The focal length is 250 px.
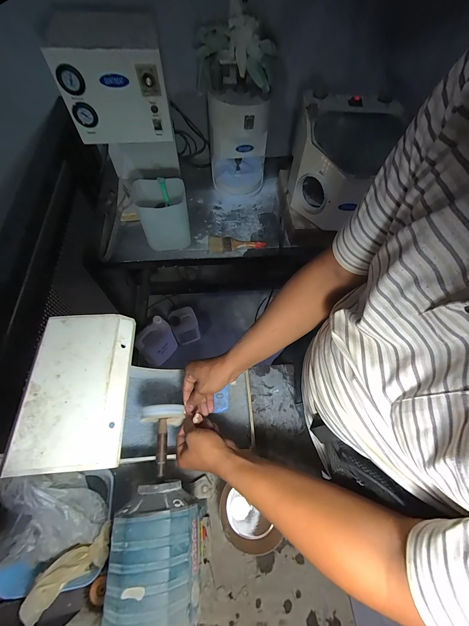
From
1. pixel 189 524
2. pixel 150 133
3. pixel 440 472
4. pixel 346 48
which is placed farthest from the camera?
pixel 346 48

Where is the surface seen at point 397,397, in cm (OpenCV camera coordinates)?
(17.3, 8.9, 25.8)

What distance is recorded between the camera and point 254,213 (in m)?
0.989

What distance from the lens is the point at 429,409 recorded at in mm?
217

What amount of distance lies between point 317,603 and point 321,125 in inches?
42.90

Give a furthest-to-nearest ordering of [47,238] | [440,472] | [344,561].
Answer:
[47,238]
[344,561]
[440,472]

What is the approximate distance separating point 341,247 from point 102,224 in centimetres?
83.9

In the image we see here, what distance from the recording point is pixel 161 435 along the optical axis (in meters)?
0.469

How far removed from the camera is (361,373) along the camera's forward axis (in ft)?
0.943

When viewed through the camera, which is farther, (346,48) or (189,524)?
(346,48)

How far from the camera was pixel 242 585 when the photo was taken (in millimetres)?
456

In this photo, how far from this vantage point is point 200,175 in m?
1.071

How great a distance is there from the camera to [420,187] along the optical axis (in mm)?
235

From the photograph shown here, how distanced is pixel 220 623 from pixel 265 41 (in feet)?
4.339

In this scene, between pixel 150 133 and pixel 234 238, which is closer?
pixel 150 133

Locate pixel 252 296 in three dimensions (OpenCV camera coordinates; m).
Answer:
(0.121, -0.104, 1.628)

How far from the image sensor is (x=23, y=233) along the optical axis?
687 mm

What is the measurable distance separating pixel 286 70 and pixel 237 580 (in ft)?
4.221

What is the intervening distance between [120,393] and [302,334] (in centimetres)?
31.2

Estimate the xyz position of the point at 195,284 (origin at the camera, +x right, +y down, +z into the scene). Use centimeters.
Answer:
(-21.7, -15.8, 145.0)

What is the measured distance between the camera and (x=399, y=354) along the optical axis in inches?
10.53

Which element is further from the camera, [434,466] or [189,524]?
[189,524]

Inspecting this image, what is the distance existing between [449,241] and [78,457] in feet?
1.348
